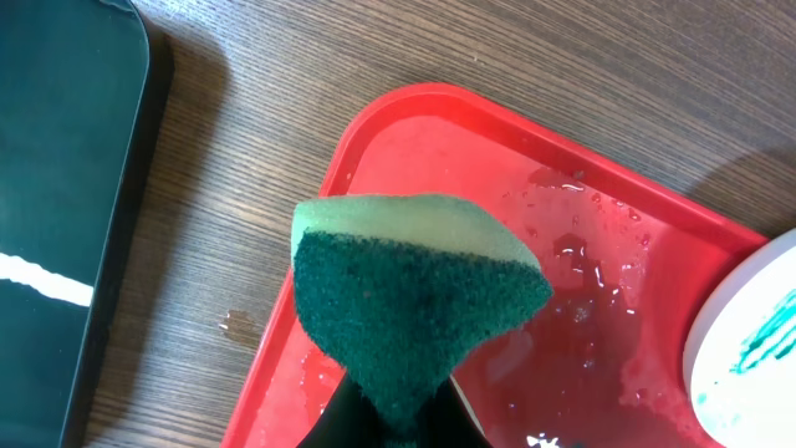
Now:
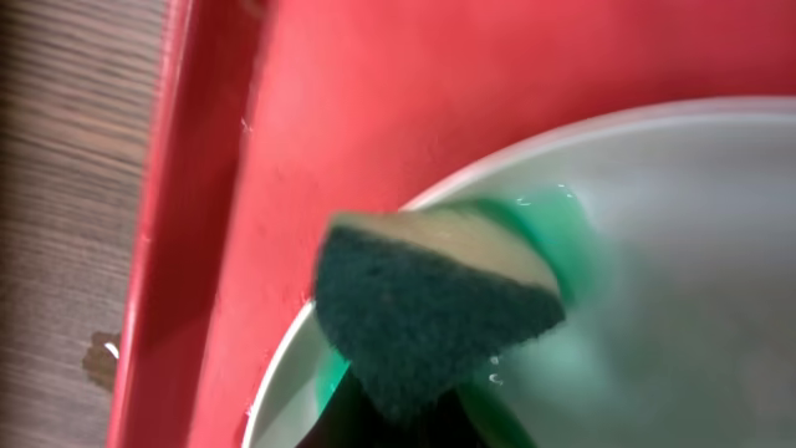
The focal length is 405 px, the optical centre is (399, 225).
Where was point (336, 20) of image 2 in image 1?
[382, 181]
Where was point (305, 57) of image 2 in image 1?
[366, 194]
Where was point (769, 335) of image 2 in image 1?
[532, 318]
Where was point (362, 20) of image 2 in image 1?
[393, 182]
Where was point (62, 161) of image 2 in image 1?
[226, 224]
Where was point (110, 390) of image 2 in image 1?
[233, 340]
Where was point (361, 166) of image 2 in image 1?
hidden
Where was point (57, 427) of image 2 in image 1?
[197, 359]
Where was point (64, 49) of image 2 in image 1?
[238, 170]
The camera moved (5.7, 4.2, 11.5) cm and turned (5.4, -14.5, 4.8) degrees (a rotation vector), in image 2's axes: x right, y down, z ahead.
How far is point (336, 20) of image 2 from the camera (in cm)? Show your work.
Same point in image 1: (382, 181)
Lens distortion: small
Without the rotation = (382, 181) rotated by (-5.4, 14.5, -4.8) degrees = (483, 216)
Disparity in y = 216 - 20 = 196 px
Pixels from centre = 216 - 225 = -9 px
Depth = (focal length * move down - pixels from centre * move ahead) / disparity = (405 * 4.2 - (-9) * 11.5) / 196 = (1701 - (-103.5)) / 196 = 1804.5 / 196 = 9.2 cm
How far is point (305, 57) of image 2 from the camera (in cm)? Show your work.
Same point in image 1: (366, 194)
Lens distortion: small
Without the rotation = (366, 194) rotated by (-5.4, 14.5, -4.8) degrees = (468, 231)
Disparity in y = 231 - 57 = 174 px
Pixels from centre = 231 - 225 = 6 px
Depth = (focal length * move down - pixels from centre * move ahead) / disparity = (405 * 4.2 - 6 * 11.5) / 174 = (1701 - 69) / 174 = 1632 / 174 = 9.4 cm
